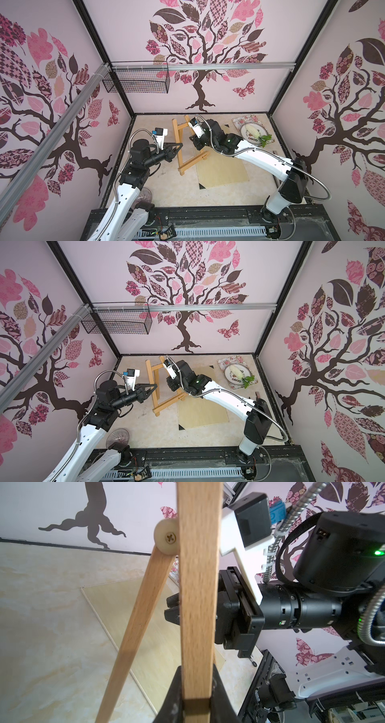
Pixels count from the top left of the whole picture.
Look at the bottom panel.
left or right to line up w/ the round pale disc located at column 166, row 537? left
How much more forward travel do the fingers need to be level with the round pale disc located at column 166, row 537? 1.0 inches
